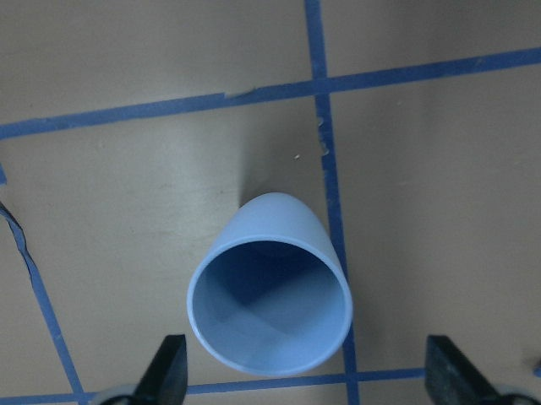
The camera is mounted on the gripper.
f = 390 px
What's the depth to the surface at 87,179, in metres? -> 0.283
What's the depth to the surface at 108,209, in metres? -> 0.290
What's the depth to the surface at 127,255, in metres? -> 0.302
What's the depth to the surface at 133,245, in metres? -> 0.299
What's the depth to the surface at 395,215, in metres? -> 0.282
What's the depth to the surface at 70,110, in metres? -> 0.267
